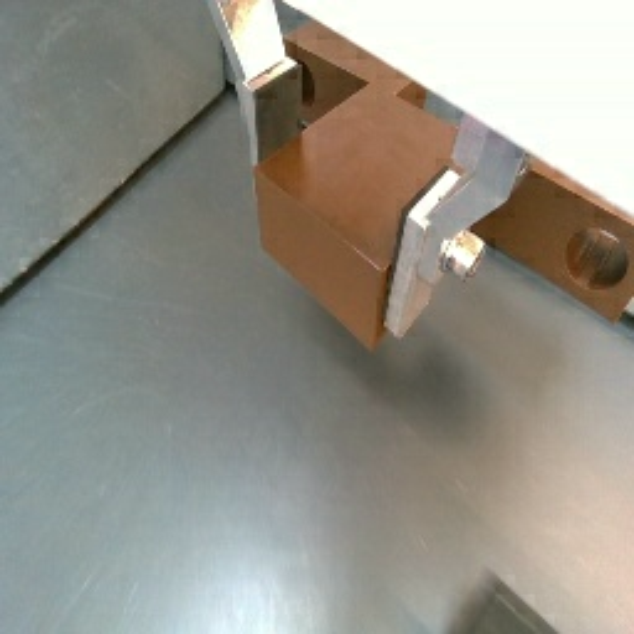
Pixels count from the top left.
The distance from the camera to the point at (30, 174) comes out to 9 inches.
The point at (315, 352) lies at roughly 8 inches from the camera.
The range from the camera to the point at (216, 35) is 12 inches.
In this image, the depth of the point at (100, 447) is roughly 8 inches.
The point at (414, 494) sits 7 inches from the camera.
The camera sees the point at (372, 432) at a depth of 8 inches.
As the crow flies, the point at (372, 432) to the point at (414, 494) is 1 inch.
